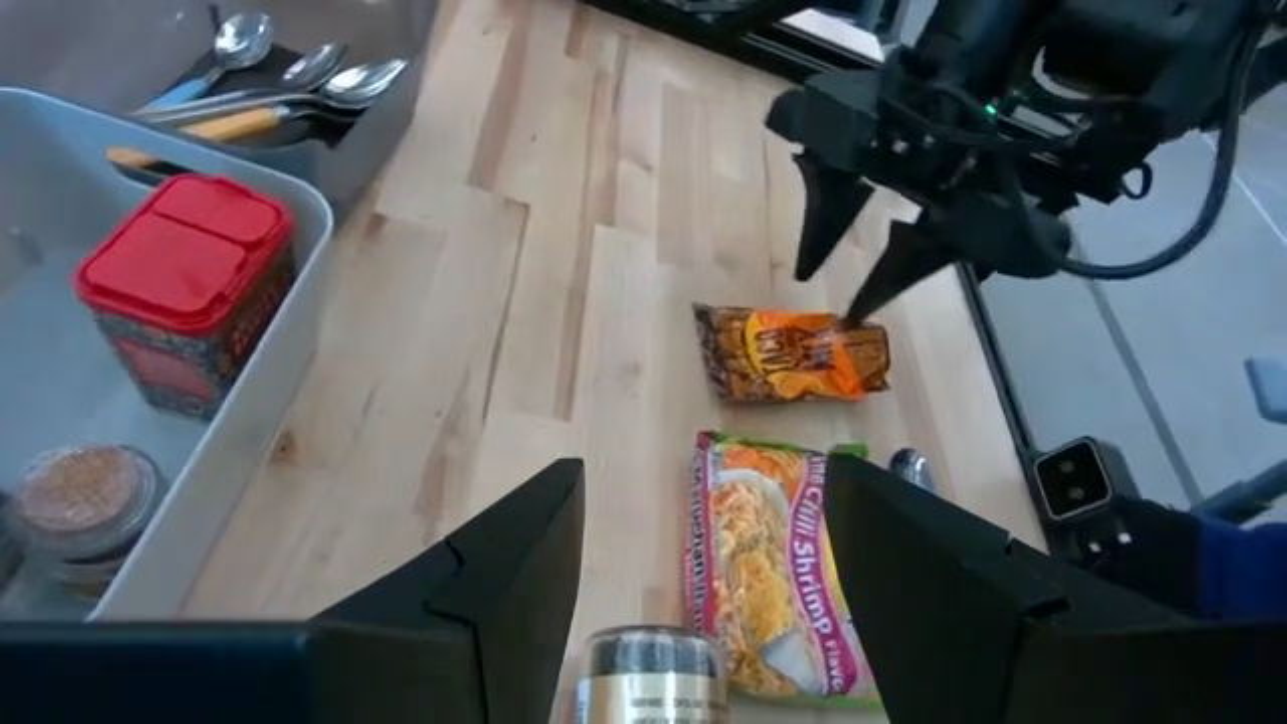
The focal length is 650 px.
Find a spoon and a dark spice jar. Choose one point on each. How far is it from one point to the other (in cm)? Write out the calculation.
Spoon: at (244, 39), depth ≈ 39.6 cm
Dark spice jar: at (186, 280), depth ≈ 22.5 cm
Gap across the image ≈ 19.3 cm
Depth gap = 39.6 − 22.5 = 17.1 cm
Straight-line distance = √(gap across the image² + depth gap²) = √(19.3² + 17.1²) = 25.8 cm
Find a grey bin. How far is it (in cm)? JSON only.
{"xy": [73, 403], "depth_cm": 26.5}
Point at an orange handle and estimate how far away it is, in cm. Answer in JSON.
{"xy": [234, 127], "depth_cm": 33.4}
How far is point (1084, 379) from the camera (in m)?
2.064
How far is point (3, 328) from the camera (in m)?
0.271
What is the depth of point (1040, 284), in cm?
227.0
